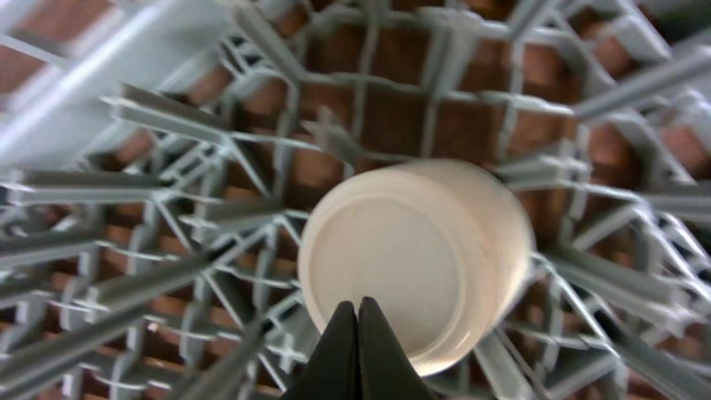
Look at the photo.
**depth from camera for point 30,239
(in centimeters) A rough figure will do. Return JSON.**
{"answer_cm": 18}

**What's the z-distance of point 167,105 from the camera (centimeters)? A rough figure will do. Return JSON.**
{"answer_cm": 15}

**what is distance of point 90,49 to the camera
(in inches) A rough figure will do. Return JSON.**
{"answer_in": 6}

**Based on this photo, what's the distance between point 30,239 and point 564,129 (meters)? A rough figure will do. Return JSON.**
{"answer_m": 0.28}

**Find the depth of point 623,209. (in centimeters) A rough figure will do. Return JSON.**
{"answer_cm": 18}

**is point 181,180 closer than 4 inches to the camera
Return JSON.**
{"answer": false}

